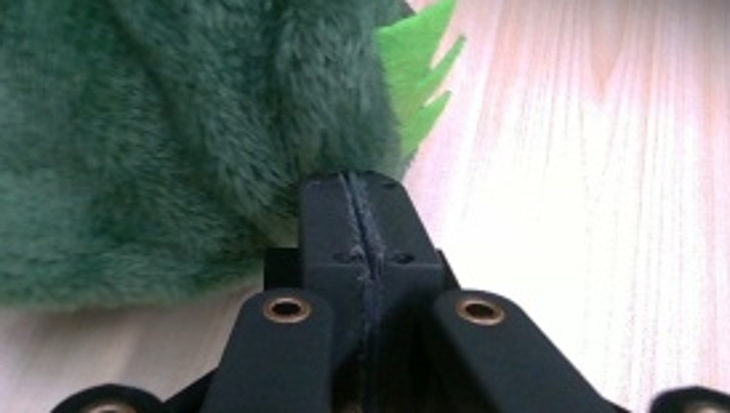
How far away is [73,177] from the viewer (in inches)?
4.20

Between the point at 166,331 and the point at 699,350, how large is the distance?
142 mm

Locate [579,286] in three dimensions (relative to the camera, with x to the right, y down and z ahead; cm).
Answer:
(5.9, 2.2, 16.9)

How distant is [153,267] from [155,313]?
3.0 centimetres

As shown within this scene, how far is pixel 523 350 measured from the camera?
0.067 meters

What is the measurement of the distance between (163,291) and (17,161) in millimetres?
38

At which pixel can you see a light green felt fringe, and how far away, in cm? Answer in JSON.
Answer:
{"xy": [416, 73], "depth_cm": 11.4}

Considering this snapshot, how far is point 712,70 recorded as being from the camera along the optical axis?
0.228m

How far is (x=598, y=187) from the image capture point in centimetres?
18.8

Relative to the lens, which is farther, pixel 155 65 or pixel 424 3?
pixel 424 3

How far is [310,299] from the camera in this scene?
7.2 cm

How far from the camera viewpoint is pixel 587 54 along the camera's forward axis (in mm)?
216

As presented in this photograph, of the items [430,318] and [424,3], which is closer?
[430,318]

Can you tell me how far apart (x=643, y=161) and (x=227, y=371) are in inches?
6.91

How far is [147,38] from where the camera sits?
101mm

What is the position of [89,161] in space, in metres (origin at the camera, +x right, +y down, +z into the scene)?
(-0.053, -0.009, 0.106)

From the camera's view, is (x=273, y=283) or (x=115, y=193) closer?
(x=273, y=283)

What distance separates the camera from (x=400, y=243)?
83 millimetres
